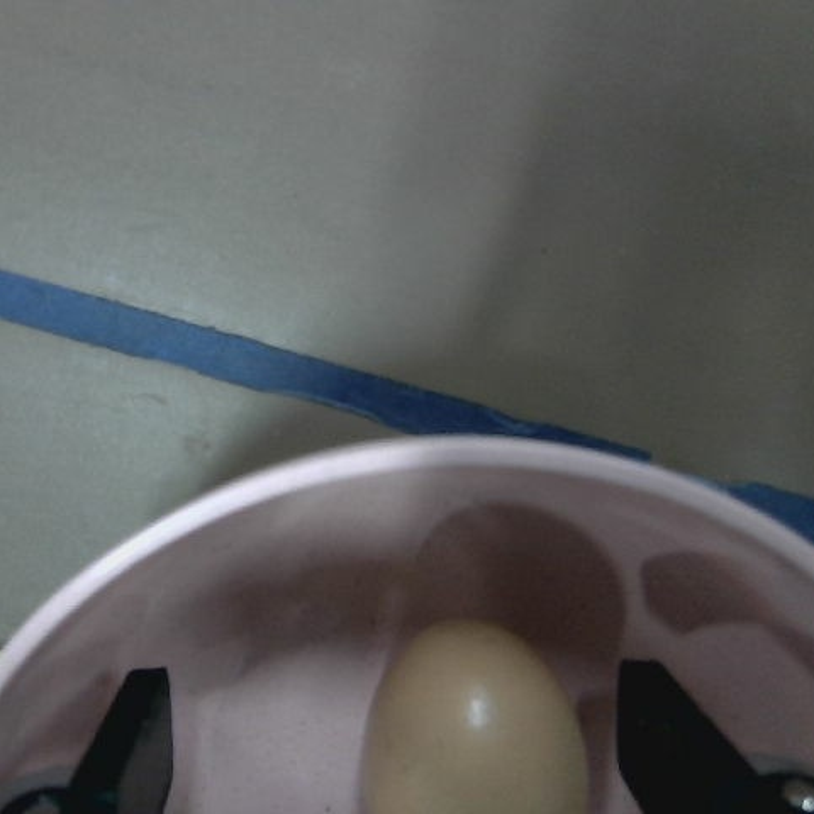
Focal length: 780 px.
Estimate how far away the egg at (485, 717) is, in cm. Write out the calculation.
Physical span ≈ 3.9 cm
Edge pixels: (370, 717), (575, 717)
Span in the image = 575 - 370 = 205 px
Depth = focal length * physical span / span in the image = 780 * 3.9 / 205 = 14.8 cm
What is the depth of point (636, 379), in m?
0.165
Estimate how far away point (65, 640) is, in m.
0.133
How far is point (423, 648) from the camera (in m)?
0.153
